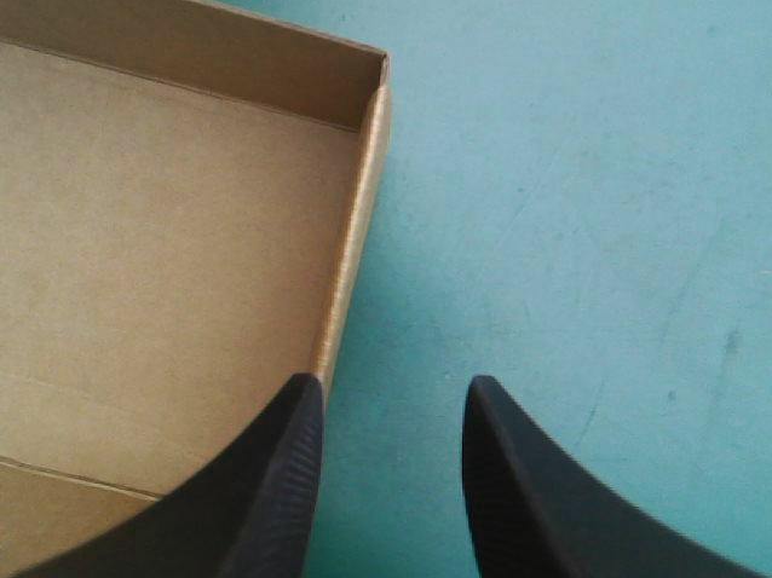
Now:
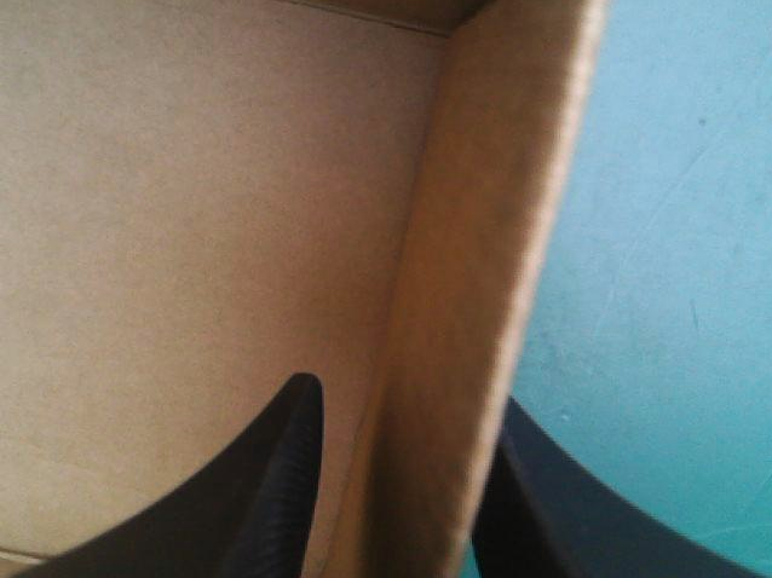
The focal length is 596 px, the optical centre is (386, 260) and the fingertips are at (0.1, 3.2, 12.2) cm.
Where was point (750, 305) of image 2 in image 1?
[560, 303]
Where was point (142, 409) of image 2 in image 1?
[162, 364]
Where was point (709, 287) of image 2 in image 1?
[534, 291]
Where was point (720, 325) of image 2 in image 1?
[543, 316]
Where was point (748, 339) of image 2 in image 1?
[561, 325]
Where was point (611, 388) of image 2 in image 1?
[477, 357]
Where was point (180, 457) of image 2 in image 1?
[185, 400]
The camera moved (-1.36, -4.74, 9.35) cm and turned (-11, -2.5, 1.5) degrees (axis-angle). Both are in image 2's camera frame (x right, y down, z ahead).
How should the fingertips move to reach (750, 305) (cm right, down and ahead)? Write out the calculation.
Same point in image 1: (560, 303)
Lens distortion: small
Corrected for the turn = (560, 303) rotated by (11, 2.5, -1.5) degrees = (589, 183)
Disparity in x = 589 − 750 = -161 px
Pixels from centre = 589 − 386 = 203 px
Depth = (focal length × move right − pixels from centre × move ahead) / disparity = (596 × (-1.36) − 203 × 9.35) / (-161) = (-810.56 − 1898.05) / (-161) = -2708.61 / (-161) = 16.8 cm
Right of the camera = (x − centre x) × depth / focal length = (750 − 386) × 16.8 / 596 = 10.3 cm
Down from the camera = (y − centre y) × depth / focal length = (305 − 260) × 16.8 / 596 = 1.3 cm
From the fingertips = (right, down, depth) − fingertips = (10.3, 1.3, 16.8) − (0.1, 3.2, 12.2) = (10.2, -1.9, 4.6) cm
If I closed now, would that point be between the fingertips? no
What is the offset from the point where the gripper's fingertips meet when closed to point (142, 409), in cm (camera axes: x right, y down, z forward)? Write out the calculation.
Same point in image 1: (162, 364)
Lens distortion: small
Corrected for the turn = (162, 364) rotated by (11, 2.5, -1.5) degrees = (196, 253)
Disparity in y = 253 − 409 = -156 px
Pixels from centre = 253 − 260 = -7 px
Depth = (focal length × move down − pixels from centre × move ahead) / disparity = (596 × (-4.74) − (-7) × 9.35) / (-156) = (-2825.04 − (-65.45)) / (-156) = -2759.59 / (-156) = 17.7 cm
Right of the camera = (x − centre x) × depth / focal length = (142 − 386) × 17.7 / 596 = -7.2 cm
Down from the camera = (y − centre y) × depth / focal length = (409 − 260) × 17.7 / 596 = 4.4 cm
From the fingertips = (right, down, depth) − fingertips = (-7.2, 4.4, 17.7) − (0.1, 3.2, 12.2) = (-7.3, 1.2, 5.5) cm
If I closed now, would that point be between the fingertips? no
